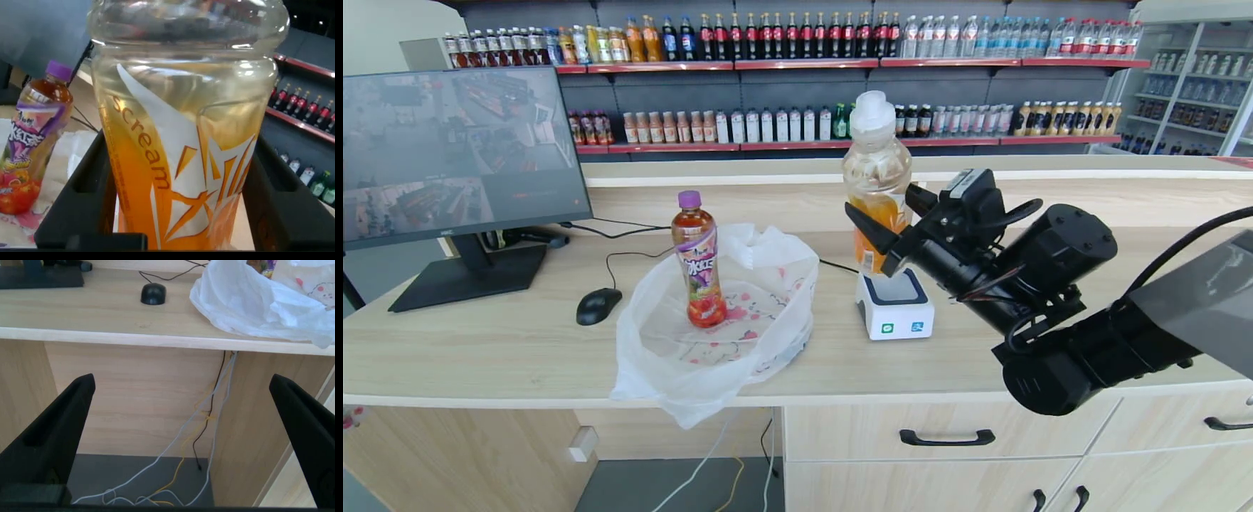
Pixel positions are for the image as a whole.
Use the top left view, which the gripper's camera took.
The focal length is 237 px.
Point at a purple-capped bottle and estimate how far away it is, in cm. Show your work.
Pixel: (27, 160)
Edge pixels: (2, 212), (61, 64)
Apparent size = sqrt((61 - 2)**2 + (212 - 64)**2) = 159 px
Actual size ~ 22.1 cm
Distance from the camera = focal length * actual size / apparent size = 237 * 22.1 / 159 = 32.9 cm
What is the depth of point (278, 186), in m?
0.086
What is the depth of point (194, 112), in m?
0.071
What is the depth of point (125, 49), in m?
0.069
